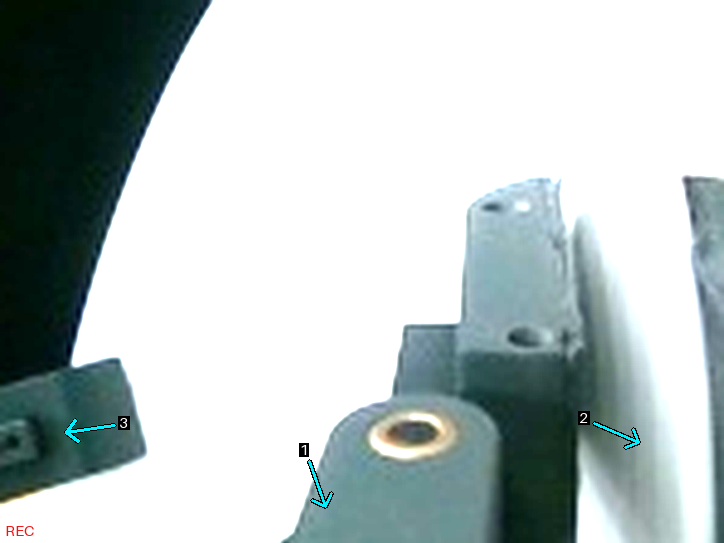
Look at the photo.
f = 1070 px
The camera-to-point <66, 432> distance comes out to 23.2 cm.
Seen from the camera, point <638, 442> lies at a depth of 8.0 cm.
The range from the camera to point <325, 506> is 6.5 cm.
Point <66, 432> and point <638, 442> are 17.3 cm apart.
